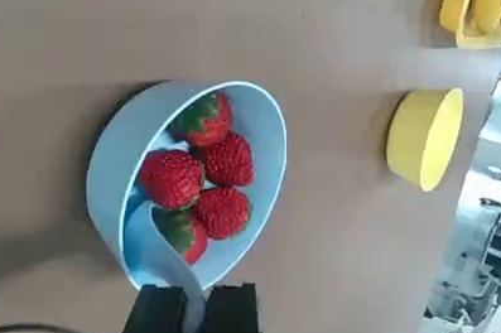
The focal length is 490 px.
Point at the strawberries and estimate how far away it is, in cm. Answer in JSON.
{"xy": [172, 179], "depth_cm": 24.8}
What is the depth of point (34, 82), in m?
0.209
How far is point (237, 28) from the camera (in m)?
0.298
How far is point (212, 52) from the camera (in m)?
0.288
